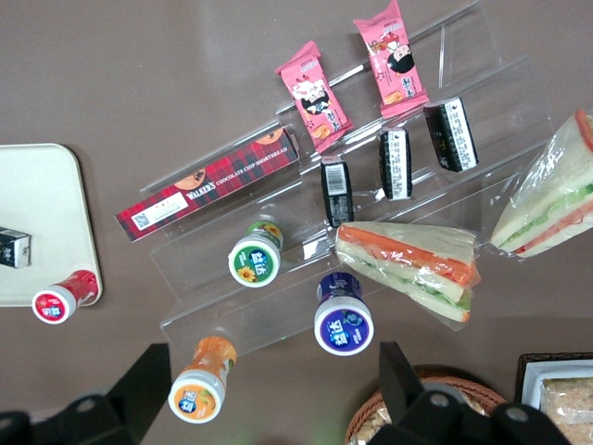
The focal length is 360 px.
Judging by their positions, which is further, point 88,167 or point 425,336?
point 425,336

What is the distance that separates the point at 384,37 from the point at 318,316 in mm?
323

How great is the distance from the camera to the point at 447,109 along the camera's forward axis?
35.7 cm

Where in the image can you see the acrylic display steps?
(389, 175)

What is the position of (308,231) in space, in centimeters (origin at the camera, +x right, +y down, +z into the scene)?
(1.1, 1.2, 52.7)

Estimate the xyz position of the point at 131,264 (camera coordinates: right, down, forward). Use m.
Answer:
(-0.276, 0.068, 0.580)

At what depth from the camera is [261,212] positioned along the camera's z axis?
52.4 centimetres

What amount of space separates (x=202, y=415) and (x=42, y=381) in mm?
482

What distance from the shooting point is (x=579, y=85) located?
0.48 metres

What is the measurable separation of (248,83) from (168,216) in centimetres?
21.6

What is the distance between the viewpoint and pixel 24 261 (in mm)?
575

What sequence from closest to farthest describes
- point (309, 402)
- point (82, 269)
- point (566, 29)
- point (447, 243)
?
point (447, 243), point (566, 29), point (82, 269), point (309, 402)

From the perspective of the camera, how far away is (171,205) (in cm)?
43.4

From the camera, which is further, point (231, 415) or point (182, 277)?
point (231, 415)

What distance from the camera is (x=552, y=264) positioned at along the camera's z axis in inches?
21.32

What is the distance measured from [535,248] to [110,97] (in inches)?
22.69

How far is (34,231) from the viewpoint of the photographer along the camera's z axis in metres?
0.57

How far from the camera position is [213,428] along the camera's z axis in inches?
25.88
